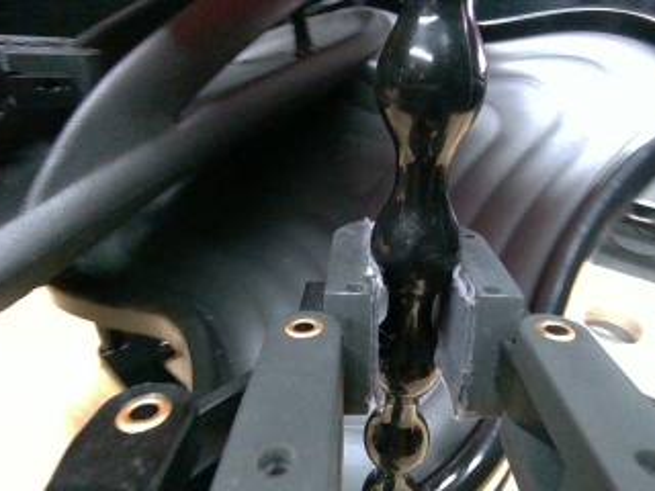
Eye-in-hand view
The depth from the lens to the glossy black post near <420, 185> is 8.3 cm.
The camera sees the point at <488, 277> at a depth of 8.2 cm.
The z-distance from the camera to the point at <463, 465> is 12.1 cm.
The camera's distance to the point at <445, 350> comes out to 9.1 cm.
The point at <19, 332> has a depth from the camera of 36.9 cm.
